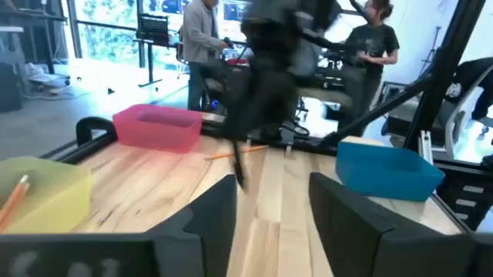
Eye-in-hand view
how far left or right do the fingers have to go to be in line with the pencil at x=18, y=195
Left: 33.1 centimetres.
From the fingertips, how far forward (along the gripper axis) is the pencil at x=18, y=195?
19.9 centimetres.
